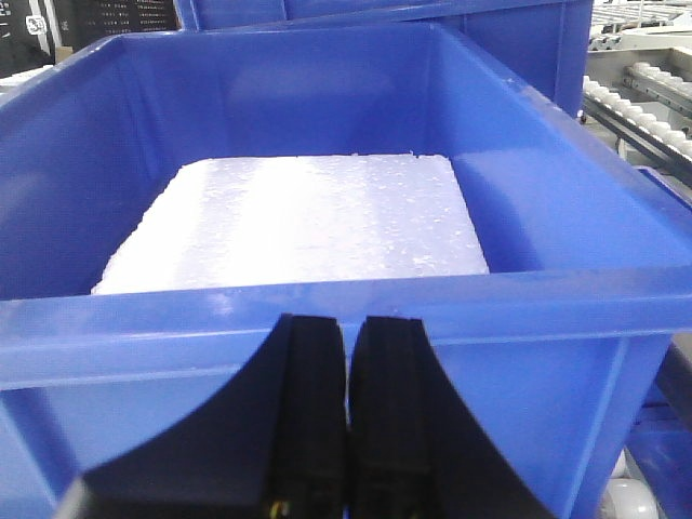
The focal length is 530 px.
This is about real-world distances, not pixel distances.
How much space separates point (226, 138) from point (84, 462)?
0.467 metres

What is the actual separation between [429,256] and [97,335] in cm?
23.6

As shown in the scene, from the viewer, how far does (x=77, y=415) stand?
185 mm

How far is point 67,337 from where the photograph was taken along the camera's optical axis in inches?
6.02

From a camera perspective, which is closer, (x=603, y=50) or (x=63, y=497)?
(x=63, y=497)

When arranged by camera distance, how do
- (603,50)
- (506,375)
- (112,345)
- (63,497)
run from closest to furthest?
(112,345) < (506,375) < (63,497) < (603,50)

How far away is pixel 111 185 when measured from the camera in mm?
501

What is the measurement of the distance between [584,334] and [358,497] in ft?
0.391

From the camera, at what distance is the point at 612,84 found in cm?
111.7

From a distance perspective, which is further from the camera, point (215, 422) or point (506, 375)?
point (506, 375)

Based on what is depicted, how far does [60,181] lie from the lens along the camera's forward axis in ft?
1.342

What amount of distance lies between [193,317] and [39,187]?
0.282 meters

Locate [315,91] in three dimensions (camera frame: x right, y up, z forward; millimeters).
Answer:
(-20, 161, 596)

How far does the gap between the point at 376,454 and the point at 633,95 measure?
1.231m

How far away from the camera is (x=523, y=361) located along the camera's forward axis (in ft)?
0.616

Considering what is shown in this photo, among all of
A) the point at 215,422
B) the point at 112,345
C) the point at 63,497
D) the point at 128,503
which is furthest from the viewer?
the point at 63,497

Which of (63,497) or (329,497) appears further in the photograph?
(63,497)

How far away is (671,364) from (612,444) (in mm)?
184

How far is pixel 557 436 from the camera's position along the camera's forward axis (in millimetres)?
211

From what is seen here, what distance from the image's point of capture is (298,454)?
0.075 meters

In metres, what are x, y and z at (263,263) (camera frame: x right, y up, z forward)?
(-0.046, -0.018, 0.346)

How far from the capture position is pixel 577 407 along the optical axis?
0.202 metres

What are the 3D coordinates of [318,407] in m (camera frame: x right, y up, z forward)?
(-0.002, -0.028, 0.086)
